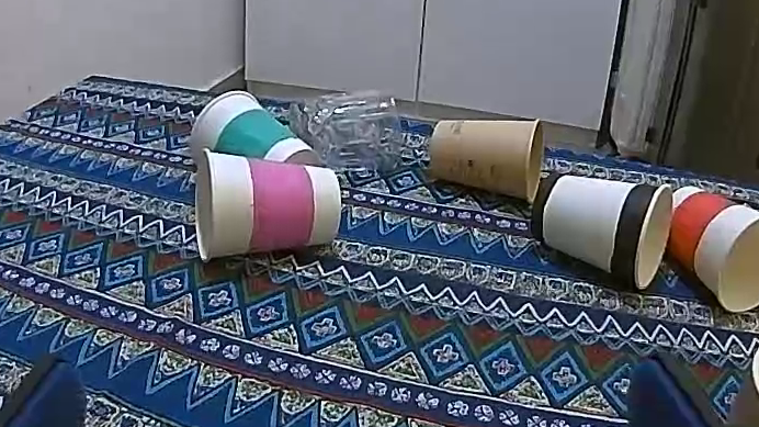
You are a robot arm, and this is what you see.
If tape were laid horizontally from the left edge of the picture, which would it reach only using more tape, the brown cup at (483, 155) or the teal-banded cup at (234, 125)?

the brown cup

To carry the brown cup at (483, 155) over to the pink-banded paper cup at (251, 204), should the arm head toward the right side of the frame?

no

To centre the pink-banded paper cup at (251, 204) in view, should the wrist camera pan left or right?

left

From the viewpoint of someone looking out from the camera, is the teal-banded cup at (234, 125) on their right or left?

left

